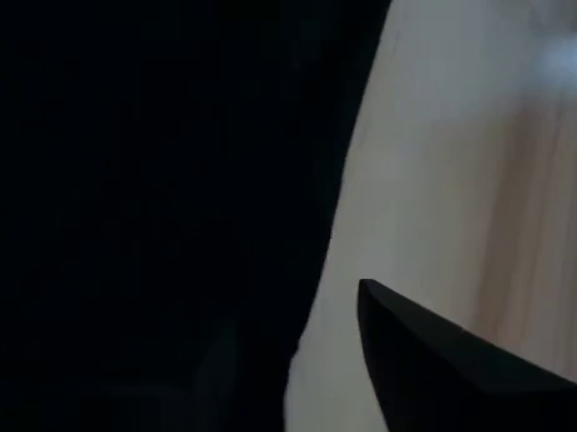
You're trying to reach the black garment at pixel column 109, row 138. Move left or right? left
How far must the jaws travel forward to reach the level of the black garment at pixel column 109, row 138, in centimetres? 0.5 cm
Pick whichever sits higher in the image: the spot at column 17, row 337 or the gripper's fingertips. the gripper's fingertips
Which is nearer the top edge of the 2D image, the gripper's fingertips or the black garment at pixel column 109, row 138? the black garment at pixel column 109, row 138
